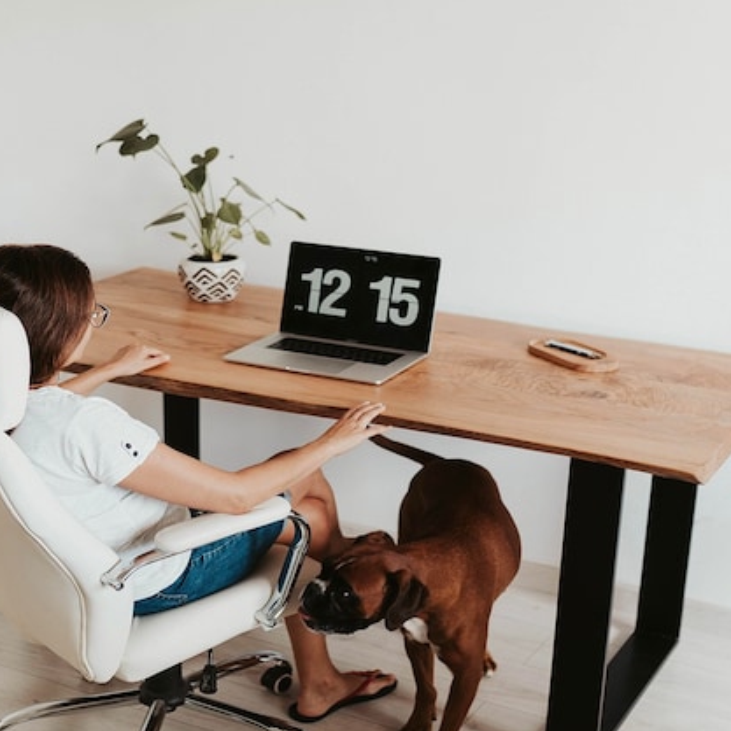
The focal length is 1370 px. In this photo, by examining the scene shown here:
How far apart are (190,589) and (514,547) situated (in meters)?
0.63

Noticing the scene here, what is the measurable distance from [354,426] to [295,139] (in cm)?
121

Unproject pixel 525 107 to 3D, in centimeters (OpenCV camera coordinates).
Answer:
(35, -56, 302)

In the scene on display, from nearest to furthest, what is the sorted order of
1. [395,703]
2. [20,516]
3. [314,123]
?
[20,516] → [395,703] → [314,123]

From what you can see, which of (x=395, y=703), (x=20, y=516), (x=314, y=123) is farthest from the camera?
(x=314, y=123)

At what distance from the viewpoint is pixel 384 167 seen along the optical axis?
321cm

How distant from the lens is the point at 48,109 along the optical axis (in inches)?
142

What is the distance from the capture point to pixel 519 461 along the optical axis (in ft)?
10.6

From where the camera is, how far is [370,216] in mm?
3257

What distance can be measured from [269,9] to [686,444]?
1.58 m

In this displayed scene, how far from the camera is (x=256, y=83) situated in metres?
3.31

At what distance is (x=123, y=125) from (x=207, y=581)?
64.0 inches

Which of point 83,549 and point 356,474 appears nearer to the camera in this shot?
point 83,549

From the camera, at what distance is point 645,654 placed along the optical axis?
292 centimetres

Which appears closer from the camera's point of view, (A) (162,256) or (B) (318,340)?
(B) (318,340)

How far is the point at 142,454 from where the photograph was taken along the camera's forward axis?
2.06 metres

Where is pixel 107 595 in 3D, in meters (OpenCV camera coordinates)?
(-0.38, 0.34, 2.03)

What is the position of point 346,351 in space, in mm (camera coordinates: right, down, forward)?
(-38, -28, 2703)

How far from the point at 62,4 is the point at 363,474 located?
1.43 metres

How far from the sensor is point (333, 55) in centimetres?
320

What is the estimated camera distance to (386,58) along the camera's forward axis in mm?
3145

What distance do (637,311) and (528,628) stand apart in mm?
746
